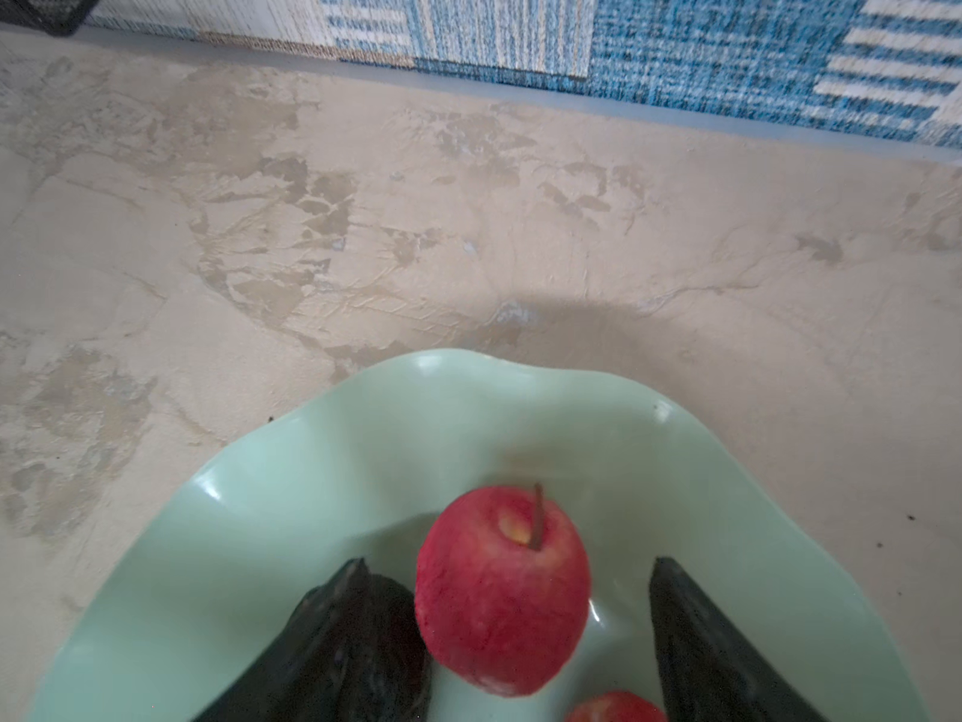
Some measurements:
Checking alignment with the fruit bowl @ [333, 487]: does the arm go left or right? left
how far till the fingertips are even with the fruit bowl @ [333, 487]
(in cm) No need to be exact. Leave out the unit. 5
